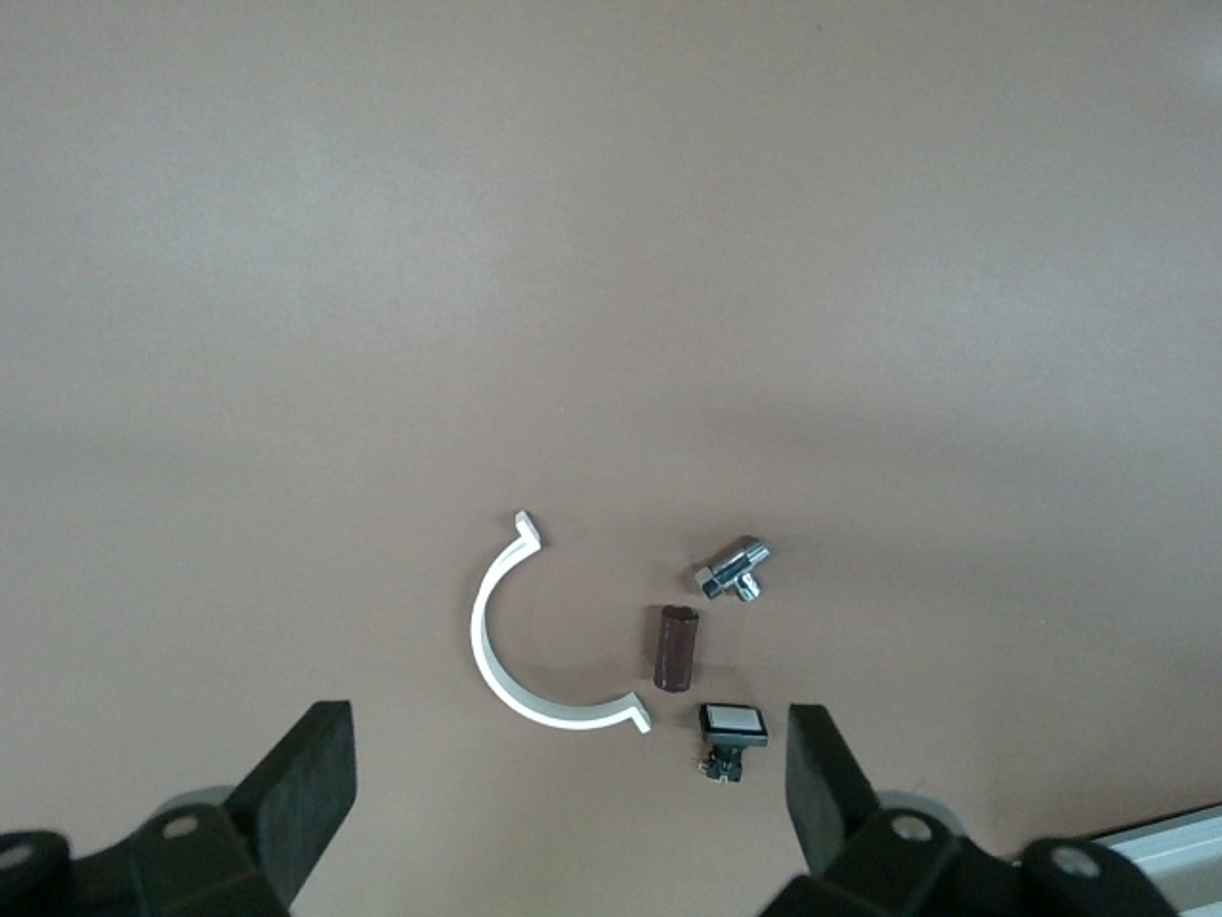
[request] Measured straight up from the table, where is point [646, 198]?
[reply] It's 0.0cm up.
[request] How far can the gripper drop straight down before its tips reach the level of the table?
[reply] I'd estimate 40.3cm.
